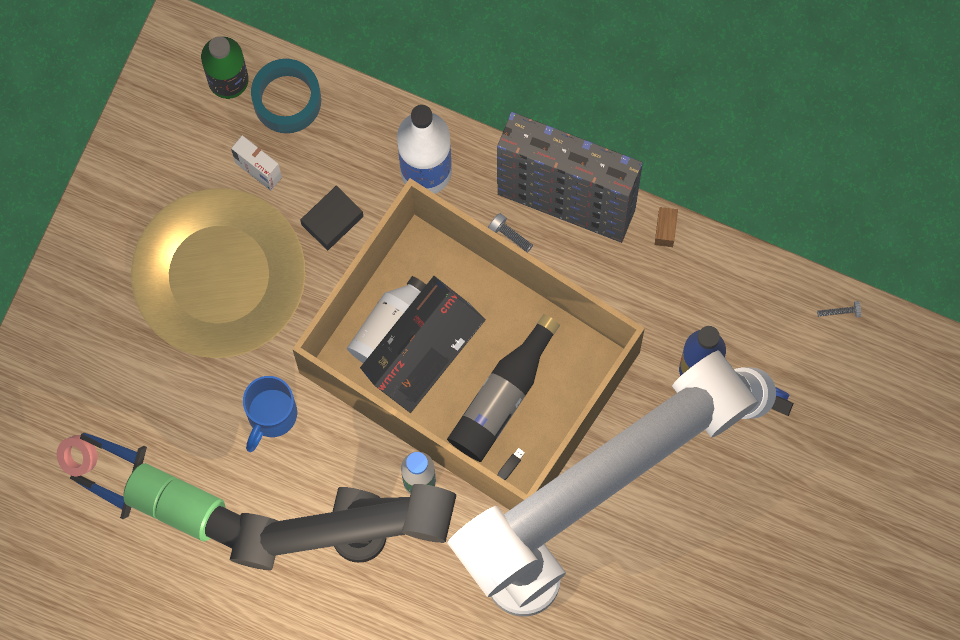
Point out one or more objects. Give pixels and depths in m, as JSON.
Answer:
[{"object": "box", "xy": [567, 177], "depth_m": 4.764}, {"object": "bolt", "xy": [842, 310], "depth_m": 4.961}]

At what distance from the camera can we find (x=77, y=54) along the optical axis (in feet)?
19.091

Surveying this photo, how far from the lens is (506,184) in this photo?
4937mm

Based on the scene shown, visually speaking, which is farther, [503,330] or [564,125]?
[564,125]

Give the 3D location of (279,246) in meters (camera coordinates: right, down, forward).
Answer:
(-0.295, -0.108, 4.992)

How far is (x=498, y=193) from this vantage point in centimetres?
500.7

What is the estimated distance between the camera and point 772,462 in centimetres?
492.9

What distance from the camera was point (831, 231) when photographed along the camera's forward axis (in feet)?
18.844

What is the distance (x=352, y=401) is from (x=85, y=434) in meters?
0.398

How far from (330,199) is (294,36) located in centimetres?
90.2

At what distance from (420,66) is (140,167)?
902 millimetres

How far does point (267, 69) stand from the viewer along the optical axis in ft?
16.442

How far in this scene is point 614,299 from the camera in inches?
196.17

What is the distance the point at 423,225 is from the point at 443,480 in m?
0.383

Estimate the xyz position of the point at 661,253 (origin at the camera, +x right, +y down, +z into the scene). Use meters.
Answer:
(0.268, -0.098, 4.997)

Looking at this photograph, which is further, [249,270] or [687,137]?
[687,137]

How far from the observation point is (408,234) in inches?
196.95

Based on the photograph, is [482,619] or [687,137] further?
[687,137]
